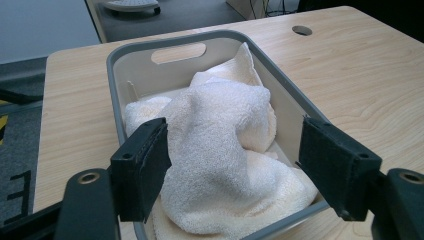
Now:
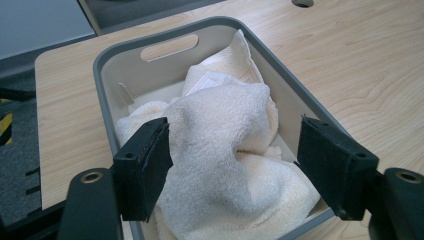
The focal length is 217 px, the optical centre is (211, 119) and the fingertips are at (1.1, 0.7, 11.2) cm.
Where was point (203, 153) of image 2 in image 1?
[208, 132]
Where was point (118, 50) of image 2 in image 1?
[131, 49]
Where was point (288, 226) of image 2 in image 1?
[283, 216]
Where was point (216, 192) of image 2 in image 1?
[217, 170]
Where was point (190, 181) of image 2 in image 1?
[193, 159]
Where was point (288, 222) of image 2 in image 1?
[283, 213]
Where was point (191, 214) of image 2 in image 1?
[190, 192]
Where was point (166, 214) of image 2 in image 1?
[165, 194]
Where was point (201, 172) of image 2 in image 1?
[204, 150]
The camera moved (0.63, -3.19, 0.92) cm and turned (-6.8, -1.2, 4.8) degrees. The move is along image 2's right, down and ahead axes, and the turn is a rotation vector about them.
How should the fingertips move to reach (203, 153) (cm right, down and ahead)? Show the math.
In image 1: (208, 132)
Lens distortion: small
With the camera's turn undone = (208, 132) rotated by (6.8, 1.2, -4.8) degrees = (213, 106)
Parallax in y = 106 - 153 = -47 px
Pixels from centre = 106 - 119 = -13 px
Depth = (focal length * move down - pixels from centre * move ahead) / parallax = (217 * (-3.19) - (-13) * 0.92) / (-47) = (-692.23 - (-11.96)) / (-47) = -680.27 / (-47) = 14.5 cm
Right of the camera = (x - centre x) * depth / focal length = (203 - 211) * 14.5 / 217 = -0.5 cm
Down from the camera = (y - centre y) * depth / focal length = (153 - 119) * 14.5 / 217 = 2.3 cm
Offset = (right, down, depth) - fingertips = (-0.5, 2.3, 14.5) - (1.1, 0.7, 11.2) = (-1.6, 1.6, 3.3) cm
Between the fingers? no
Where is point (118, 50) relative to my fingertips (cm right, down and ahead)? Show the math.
In image 1: (131, 49)
Lens distortion: small
With the camera's turn undone = (131, 49) rotated by (6.8, 1.2, -4.8) degrees = (126, 27)
Parallax in y = 27 - 50 = -23 px
Pixels from centre = 27 - 119 = -92 px
Depth = (focal length * move down - pixels from centre * move ahead) / parallax = (217 * (-3.19) - (-92) * 0.92) / (-23) = (-692.23 - (-84.64)) / (-23) = -607.59 / (-23) = 26.4 cm
Right of the camera = (x - centre x) * depth / focal length = (118 - 211) * 26.4 / 217 = -11.3 cm
Down from the camera = (y - centre y) * depth / focal length = (50 - 119) * 26.4 / 217 = -8.4 cm
Offset = (right, down, depth) - fingertips = (-11.3, -8.4, 26.4) - (1.1, 0.7, 11.2) = (-12.4, -9.1, 15.2) cm
Between the fingers? no
